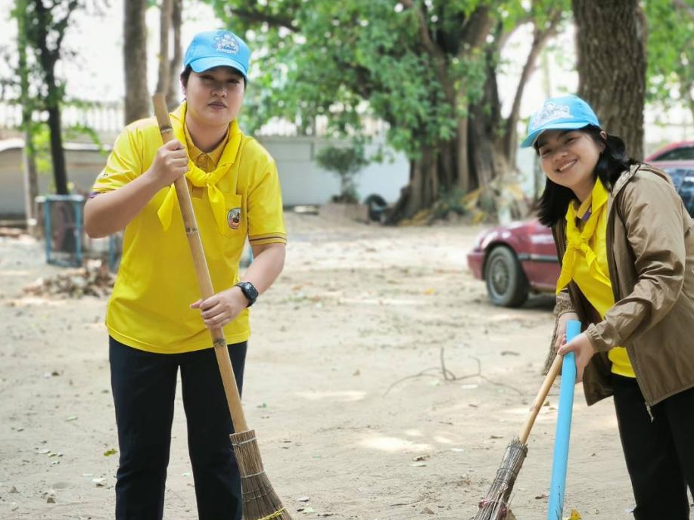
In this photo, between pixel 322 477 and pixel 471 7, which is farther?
pixel 471 7

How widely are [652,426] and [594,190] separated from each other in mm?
769

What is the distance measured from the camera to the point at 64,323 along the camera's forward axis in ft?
34.5

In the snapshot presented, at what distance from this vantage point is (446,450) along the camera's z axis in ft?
18.3

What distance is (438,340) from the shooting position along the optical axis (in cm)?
911

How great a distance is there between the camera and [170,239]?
328 centimetres

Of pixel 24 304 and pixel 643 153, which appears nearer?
pixel 643 153

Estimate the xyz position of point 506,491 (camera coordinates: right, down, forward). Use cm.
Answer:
(49, 71, 314)

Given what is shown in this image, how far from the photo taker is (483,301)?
11.4 metres

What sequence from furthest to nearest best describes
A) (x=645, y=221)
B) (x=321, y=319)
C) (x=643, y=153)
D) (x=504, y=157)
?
(x=504, y=157)
(x=321, y=319)
(x=643, y=153)
(x=645, y=221)

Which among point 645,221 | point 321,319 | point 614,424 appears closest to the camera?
point 645,221

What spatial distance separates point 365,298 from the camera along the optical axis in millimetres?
12114

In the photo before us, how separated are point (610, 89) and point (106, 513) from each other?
583 centimetres

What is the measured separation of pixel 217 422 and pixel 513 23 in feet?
65.9

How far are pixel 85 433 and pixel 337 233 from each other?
16.4 meters

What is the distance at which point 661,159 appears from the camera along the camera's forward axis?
14.6 metres

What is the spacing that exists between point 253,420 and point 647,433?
11.8ft

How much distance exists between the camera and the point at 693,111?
3063 centimetres

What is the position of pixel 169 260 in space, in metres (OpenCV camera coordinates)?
(-0.56, 0.00, 3.28)

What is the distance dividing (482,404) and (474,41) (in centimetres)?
1780

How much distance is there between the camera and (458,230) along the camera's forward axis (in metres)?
22.2

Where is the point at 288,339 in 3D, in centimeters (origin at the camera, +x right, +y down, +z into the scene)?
(-53, 73, 940)

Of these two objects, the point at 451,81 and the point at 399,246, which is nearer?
the point at 399,246
